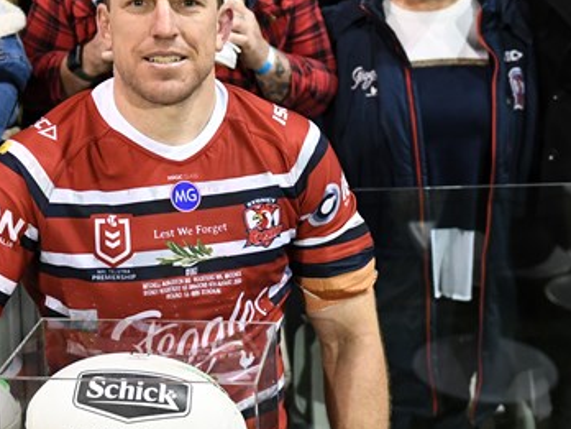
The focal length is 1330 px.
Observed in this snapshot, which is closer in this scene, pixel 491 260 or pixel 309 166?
pixel 309 166

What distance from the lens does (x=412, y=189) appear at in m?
2.54

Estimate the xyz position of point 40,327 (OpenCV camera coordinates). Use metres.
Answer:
(-0.36, 0.17, 1.95)

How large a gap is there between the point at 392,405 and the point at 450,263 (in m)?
0.32

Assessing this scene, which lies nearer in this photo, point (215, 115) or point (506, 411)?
point (215, 115)

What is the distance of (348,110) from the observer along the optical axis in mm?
2936

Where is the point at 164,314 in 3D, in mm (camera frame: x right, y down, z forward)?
(-179, 148, 1973)

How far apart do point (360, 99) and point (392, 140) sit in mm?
116

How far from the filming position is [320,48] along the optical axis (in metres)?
2.96

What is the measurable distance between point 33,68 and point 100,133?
3.42ft

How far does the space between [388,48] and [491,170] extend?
0.35 m

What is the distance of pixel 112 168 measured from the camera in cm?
195

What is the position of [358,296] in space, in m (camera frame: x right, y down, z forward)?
(0.11, 0.13, 2.12)

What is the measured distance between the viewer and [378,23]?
2.96 meters

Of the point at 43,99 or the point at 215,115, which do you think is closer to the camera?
the point at 215,115

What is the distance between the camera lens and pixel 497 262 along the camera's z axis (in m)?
2.65

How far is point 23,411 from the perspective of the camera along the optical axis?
1860 millimetres

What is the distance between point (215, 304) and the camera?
1.99 meters

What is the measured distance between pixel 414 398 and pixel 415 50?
76 cm

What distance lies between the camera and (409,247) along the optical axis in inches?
103

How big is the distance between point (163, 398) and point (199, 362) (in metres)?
0.13
